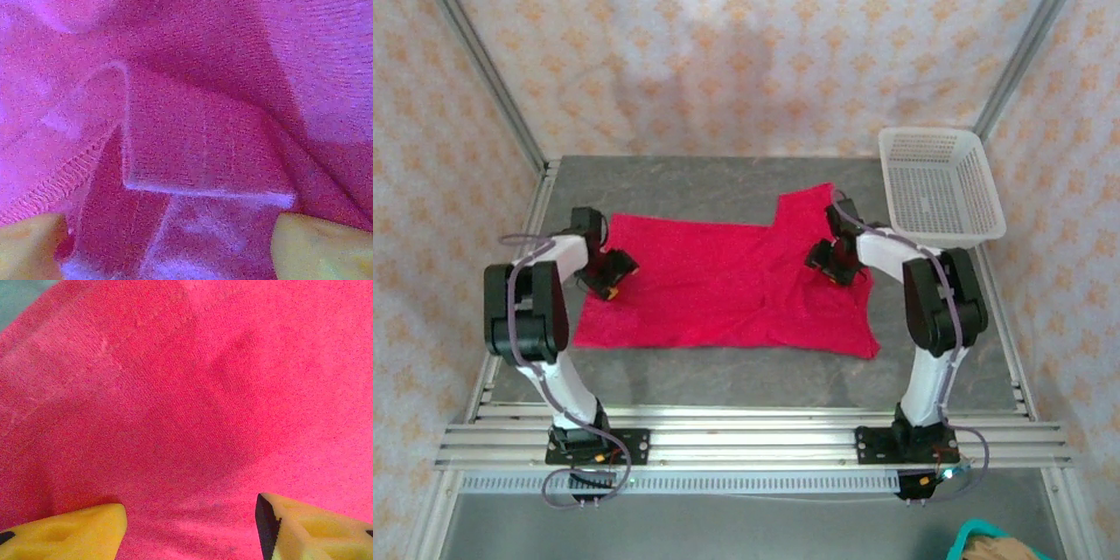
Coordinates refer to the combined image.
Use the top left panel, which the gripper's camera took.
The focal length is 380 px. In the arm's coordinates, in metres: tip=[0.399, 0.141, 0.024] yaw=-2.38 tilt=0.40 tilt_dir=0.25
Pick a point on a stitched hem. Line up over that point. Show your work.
Stitched hem: at (188, 150)
Where the gripper would land: (173, 230)
Gap right in the image ~ 0.006 m
Gap up in the image ~ 0.025 m
Image right, in the arm's axes = (cos(yaw), sin(yaw)) = (cos(-2.38), sin(-2.38)) = (-0.724, -0.690)
Image up, in the arm's axes = (-sin(yaw), cos(yaw)) = (0.690, -0.724)
Move = gap right * image right + gap up * image up = 0.006 * (-0.724, -0.690) + 0.025 * (0.690, -0.724) = (0.013, -0.022) m
Target = tip + move = (0.399, 0.141) + (0.013, -0.022) = (0.412, 0.119) m
Length of the move = sqrt(0.013**2 + (-0.022)**2) = 0.026 m
Lined up before the move (within 0.02 m)? 0.026 >= 0.02, so no
